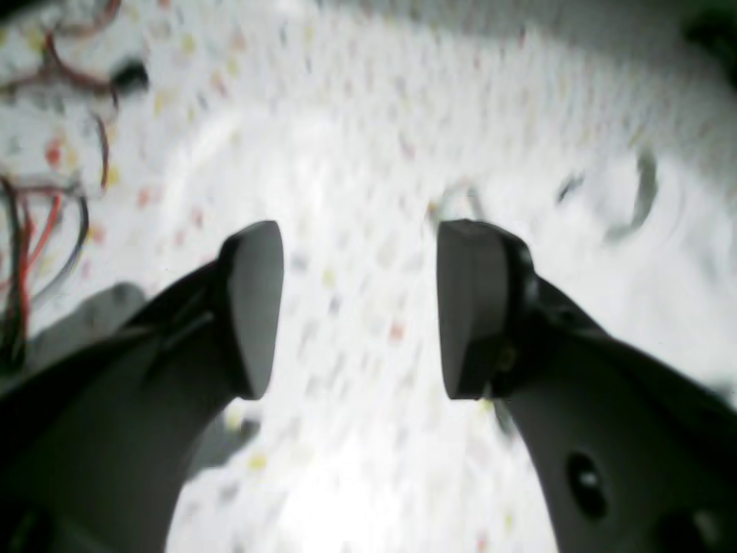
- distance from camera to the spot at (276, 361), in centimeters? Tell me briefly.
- The spot at (276, 361) sits 26.8 cm from the camera.
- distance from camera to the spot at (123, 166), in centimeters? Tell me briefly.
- The spot at (123, 166) sits 29.1 cm from the camera.
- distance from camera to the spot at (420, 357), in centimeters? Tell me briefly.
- The spot at (420, 357) sits 29.6 cm from the camera.
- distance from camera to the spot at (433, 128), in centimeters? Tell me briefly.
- The spot at (433, 128) sits 39.4 cm from the camera.
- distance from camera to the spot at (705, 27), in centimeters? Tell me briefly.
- The spot at (705, 27) sits 63.0 cm from the camera.
